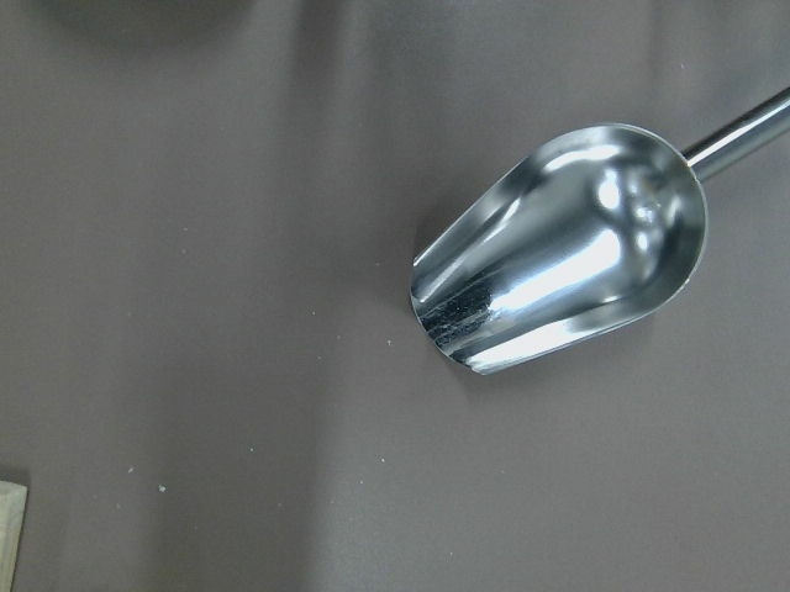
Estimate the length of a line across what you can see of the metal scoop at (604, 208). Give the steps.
True size ≈ 9.5 cm
Opposite edges: (576, 131), (643, 315)
Size in pixels = √((643 − 576)² + (315 − 131)²) = 196 px
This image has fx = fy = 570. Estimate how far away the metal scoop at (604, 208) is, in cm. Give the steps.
Distance = focal length × true size ÷ size in pixels = 570 × 9.5 ÷ 196 = 27.6 cm
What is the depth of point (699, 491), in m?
0.308
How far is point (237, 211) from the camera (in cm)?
30.8
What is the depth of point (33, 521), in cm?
29.8
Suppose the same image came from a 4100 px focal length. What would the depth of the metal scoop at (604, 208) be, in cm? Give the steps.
Distance = focal length × true size ÷ size in pixels = 4100 × 9.5 ÷ 196 = 198.7 cm
